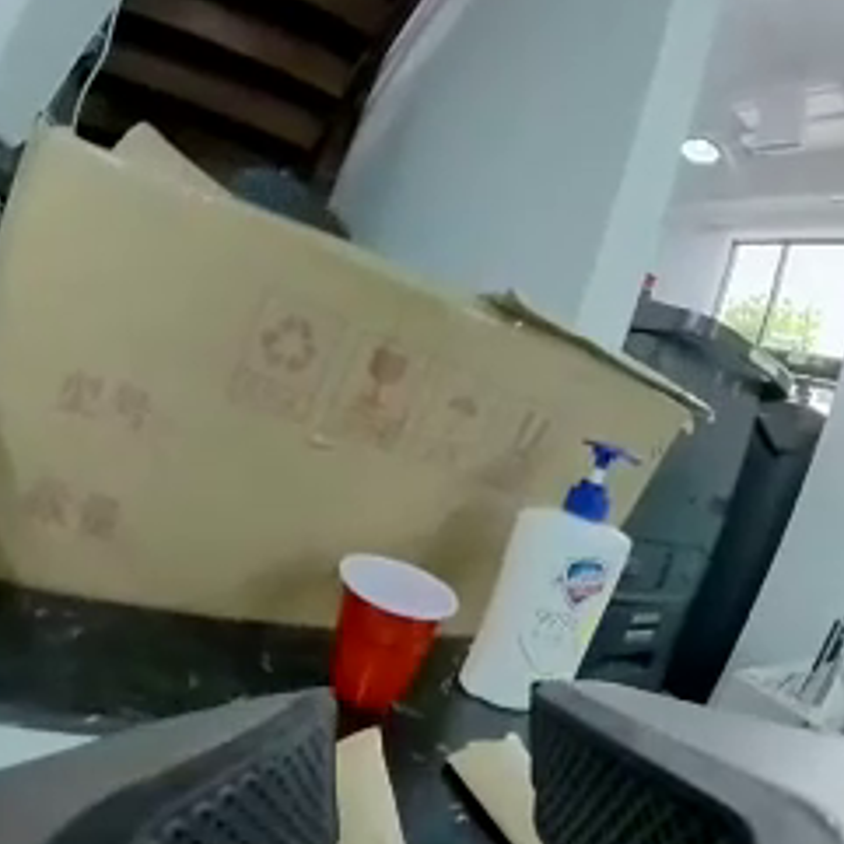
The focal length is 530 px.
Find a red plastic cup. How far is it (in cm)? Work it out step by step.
Location: (393, 614)
Edge pixels: (339, 631), (433, 639)
Size in pixels = sqrt((433 - 339)^2 + (639 - 631)^2) = 94 px
Physical size ≈ 5.6 cm
Depth = focal length * physical size / size in pixels = 530 * 5.6 / 94 = 31.6 cm
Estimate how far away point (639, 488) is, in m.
0.46
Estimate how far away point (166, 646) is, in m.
0.29
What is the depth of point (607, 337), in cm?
69.1
